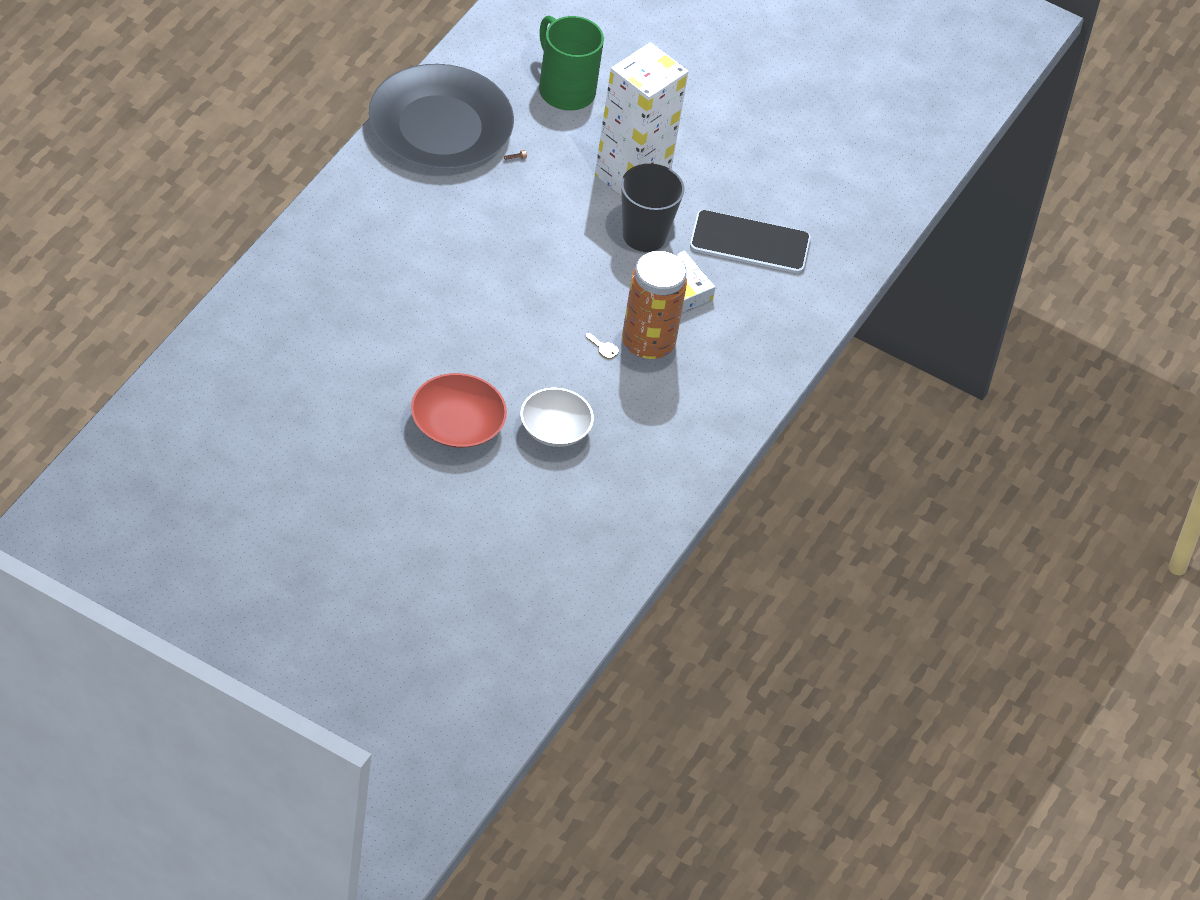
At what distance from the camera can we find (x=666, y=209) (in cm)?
484.8

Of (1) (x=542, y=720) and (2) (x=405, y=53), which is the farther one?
(2) (x=405, y=53)

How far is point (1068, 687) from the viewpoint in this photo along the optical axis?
5.585 meters

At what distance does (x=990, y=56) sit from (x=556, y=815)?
48.50 inches

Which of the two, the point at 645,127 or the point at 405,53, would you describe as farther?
the point at 405,53

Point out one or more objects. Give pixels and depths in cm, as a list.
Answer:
- phone [750,241]: 494.3 cm
- plate [441,115]: 503.6 cm

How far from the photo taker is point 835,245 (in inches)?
195.54

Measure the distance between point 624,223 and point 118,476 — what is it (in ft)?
2.519

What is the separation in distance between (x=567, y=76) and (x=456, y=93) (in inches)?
6.13

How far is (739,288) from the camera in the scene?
16.073 ft

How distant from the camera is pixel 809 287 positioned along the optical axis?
4913 millimetres

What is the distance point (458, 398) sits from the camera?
4721 millimetres

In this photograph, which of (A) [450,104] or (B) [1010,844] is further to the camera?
(B) [1010,844]

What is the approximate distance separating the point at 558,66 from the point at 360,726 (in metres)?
1.067

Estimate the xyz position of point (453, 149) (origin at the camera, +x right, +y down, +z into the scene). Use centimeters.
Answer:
(-19.5, -40.0, 499.8)

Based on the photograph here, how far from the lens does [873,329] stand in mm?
5952

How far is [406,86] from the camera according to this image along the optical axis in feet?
16.574

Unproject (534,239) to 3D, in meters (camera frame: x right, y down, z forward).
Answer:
(-0.086, -0.275, 4.916)
